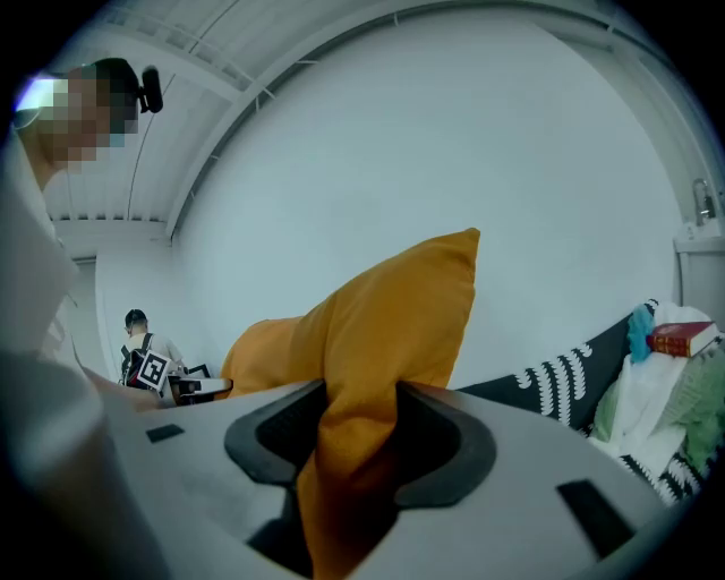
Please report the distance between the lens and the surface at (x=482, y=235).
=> 17.5 inches.
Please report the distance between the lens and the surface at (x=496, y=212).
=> 16.4 inches.
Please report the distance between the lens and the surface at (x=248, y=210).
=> 32.5 inches.
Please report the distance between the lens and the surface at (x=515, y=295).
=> 16.5 inches.
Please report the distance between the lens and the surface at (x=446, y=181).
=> 18.3 inches.
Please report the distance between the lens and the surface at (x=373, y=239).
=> 23.0 inches.
